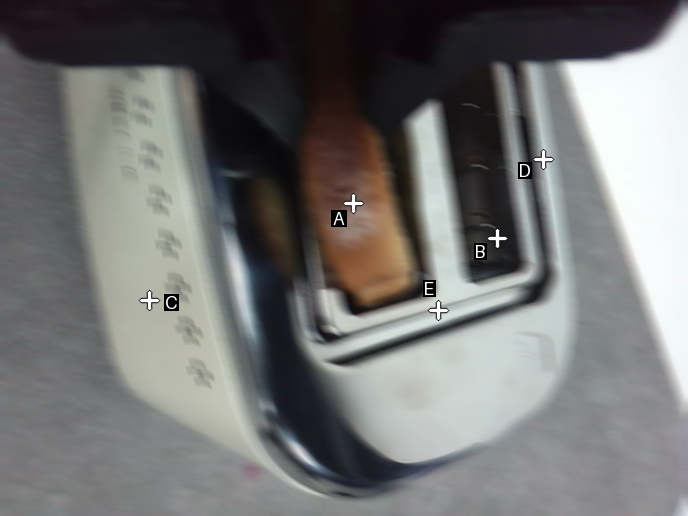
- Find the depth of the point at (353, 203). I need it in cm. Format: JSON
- {"result_cm": 11.1}
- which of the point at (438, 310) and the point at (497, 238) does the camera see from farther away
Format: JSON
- {"result": "point at (497, 238)"}
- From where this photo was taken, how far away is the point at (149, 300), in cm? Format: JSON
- {"result_cm": 18.1}
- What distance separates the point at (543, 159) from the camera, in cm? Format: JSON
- {"result_cm": 20.3}
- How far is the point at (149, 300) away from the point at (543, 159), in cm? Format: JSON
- {"result_cm": 16.6}
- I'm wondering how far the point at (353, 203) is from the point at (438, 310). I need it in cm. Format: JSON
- {"result_cm": 6.4}
